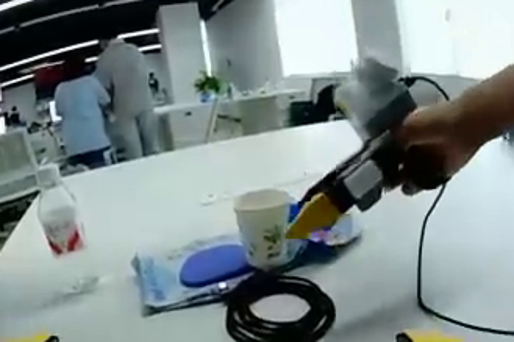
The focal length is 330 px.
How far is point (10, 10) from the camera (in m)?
3.632
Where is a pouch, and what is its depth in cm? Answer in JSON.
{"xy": [194, 274], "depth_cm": 41.6}
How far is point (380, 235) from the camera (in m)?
0.451
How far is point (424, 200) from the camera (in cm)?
53.0
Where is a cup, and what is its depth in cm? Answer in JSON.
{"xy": [266, 228], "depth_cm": 38.0}
